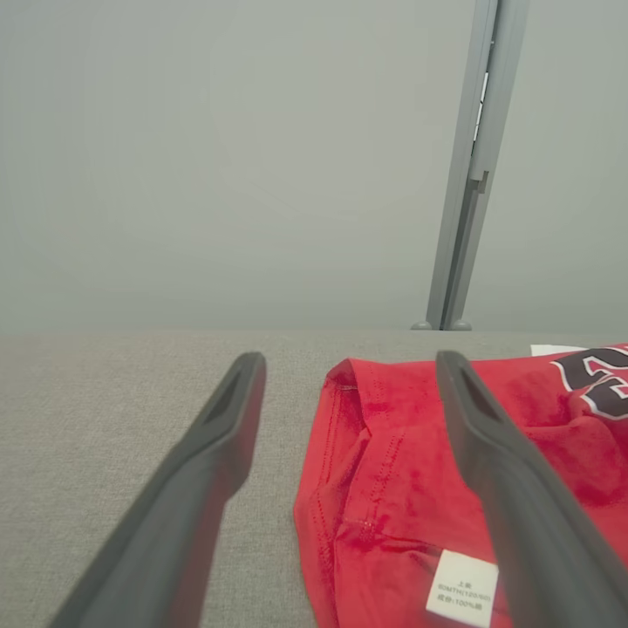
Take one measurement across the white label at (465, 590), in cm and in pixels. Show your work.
True size ≈ 2.5 cm
Edges: (432, 580), (493, 598)
Apparent size = √((493 − 432)² + (598 − 580)²) = 64 px
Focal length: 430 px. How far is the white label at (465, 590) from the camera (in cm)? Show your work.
Distance from the camera = focal length × true size / apparent size = 430 × 2.5 / 64 = 16.8 cm
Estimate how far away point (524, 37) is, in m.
0.569
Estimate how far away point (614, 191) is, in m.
0.679
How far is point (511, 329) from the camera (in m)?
0.791
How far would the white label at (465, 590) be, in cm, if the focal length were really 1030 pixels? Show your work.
Distance from the camera = focal length × true size / apparent size = 1030 × 2.5 / 64 = 40.2 cm
